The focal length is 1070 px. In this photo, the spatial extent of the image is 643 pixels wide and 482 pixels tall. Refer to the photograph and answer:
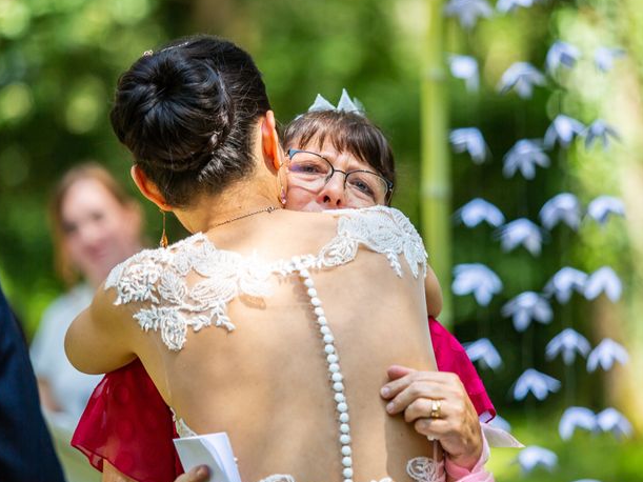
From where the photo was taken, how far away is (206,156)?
238 cm

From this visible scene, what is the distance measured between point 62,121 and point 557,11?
7.77 metres

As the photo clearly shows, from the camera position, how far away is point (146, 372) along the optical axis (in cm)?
262

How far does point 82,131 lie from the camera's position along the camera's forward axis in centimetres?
1197

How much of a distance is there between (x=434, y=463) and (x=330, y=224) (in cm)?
59

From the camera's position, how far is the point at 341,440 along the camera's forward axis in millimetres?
2302

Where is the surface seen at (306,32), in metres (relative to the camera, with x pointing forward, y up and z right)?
(12.31, 2.41, -0.17)

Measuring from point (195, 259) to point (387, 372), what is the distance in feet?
1.62

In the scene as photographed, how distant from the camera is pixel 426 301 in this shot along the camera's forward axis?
276 centimetres

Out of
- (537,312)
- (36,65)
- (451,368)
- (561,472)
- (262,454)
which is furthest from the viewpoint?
(36,65)

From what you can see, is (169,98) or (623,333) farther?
(623,333)

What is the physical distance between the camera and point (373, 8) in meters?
12.5

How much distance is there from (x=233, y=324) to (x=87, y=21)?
8.44 m

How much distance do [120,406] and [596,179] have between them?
5423 mm

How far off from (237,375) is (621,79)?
6001 millimetres

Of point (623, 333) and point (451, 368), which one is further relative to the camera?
point (623, 333)

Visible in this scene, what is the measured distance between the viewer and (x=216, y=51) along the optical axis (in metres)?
2.46

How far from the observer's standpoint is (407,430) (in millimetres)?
2388

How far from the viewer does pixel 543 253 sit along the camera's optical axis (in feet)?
37.5

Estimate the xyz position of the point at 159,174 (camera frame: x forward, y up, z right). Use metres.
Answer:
(2.45, 0.15, -0.37)

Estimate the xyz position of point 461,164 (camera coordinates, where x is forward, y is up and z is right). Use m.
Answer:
(11.88, 0.85, 1.56)

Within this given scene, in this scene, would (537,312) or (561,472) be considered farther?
(561,472)

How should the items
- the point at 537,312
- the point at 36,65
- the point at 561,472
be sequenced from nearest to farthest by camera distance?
the point at 537,312 < the point at 561,472 < the point at 36,65
